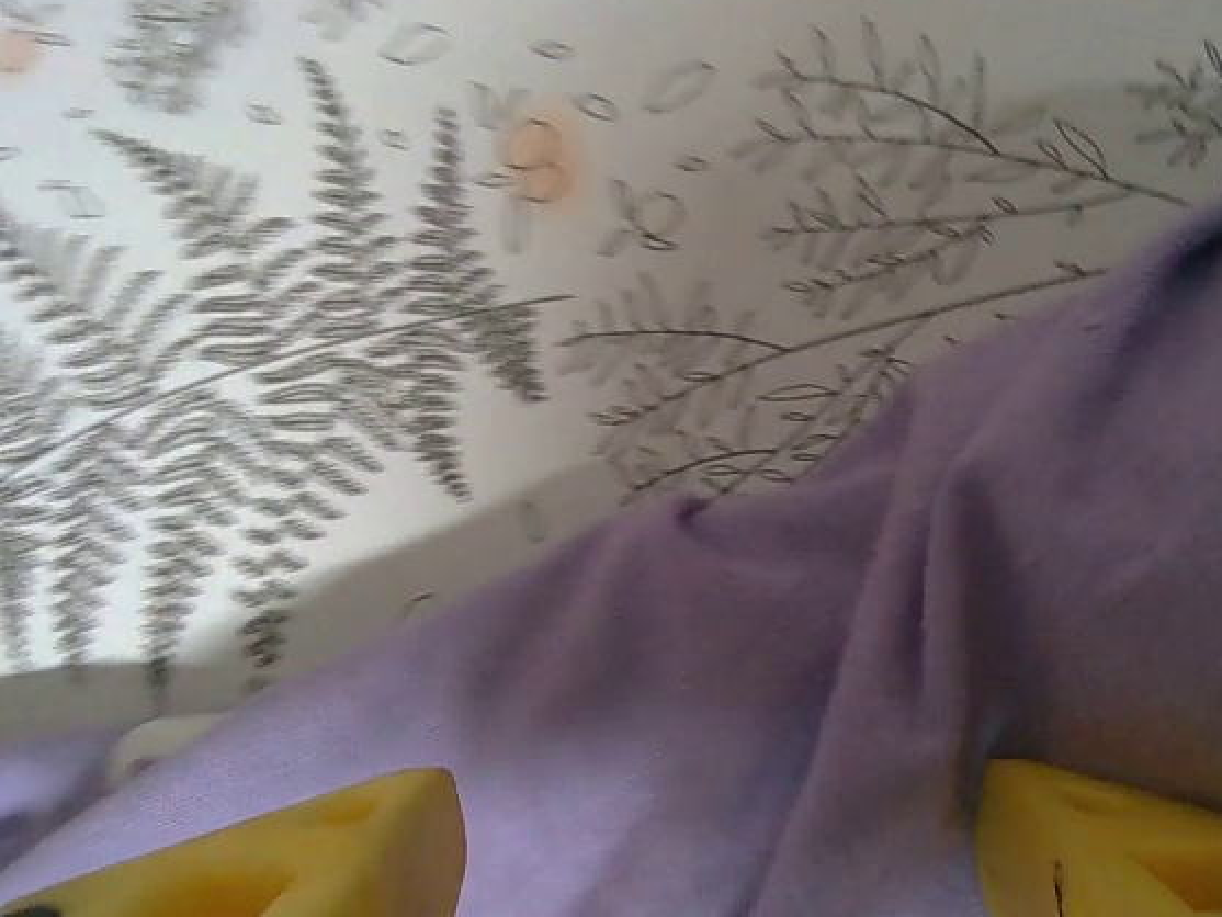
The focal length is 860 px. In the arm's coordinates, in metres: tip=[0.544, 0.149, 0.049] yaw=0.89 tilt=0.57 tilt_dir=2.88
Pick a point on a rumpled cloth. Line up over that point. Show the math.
Rumpled cloth: pixel (922, 654)
Where the gripper would land: (745, 771)
Error right in the picture ≈ 0.021 m
Error up in the picture ≈ 0.015 m
Picture right, in the arm's axes = (cos(yaw), sin(yaw)) = (cos(0.89), sin(0.89)) = (0.629, 0.777)
Picture up, in the arm's axes = (-sin(yaw), cos(yaw)) = (-0.777, 0.629)
Move = error right × picture right + error up × picture up = 0.021 × (0.629, 0.777) + 0.015 × (-0.777, 0.629) = (0.002, 0.026) m
Target = tip + move = (0.544, 0.149) + (0.002, 0.026) = (0.546, 0.175) m
Distance to move = √(0.002² + 0.026²) = 0.026 m
Lined up already (within 0.02 m)? 0.026 ≥ 0.02, so no
